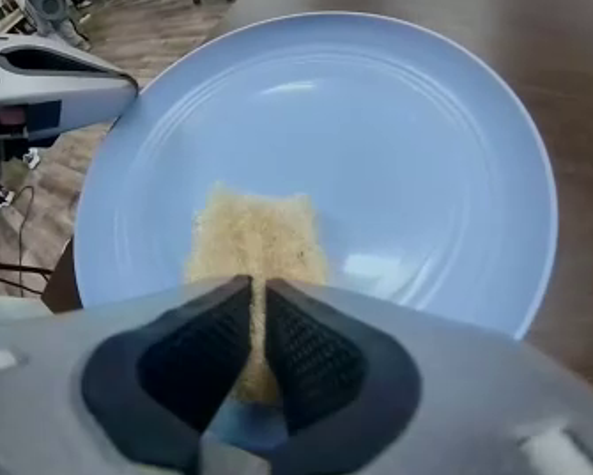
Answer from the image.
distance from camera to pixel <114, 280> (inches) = 5.1
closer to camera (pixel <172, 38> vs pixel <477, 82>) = pixel <477, 82>
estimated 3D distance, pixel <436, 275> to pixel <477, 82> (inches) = 4.3
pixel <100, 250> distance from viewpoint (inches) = 5.2
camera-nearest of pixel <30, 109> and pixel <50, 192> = pixel <30, 109>
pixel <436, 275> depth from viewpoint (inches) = 4.8
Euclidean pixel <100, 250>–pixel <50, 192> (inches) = 65.9
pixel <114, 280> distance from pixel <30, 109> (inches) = 4.2
